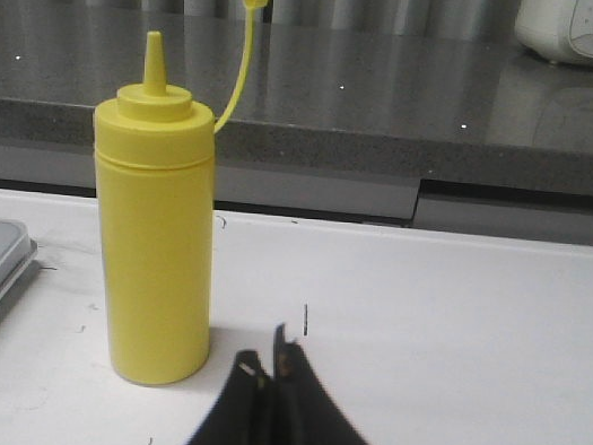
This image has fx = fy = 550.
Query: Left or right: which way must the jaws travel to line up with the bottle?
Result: Left
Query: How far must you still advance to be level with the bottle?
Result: About 16 cm
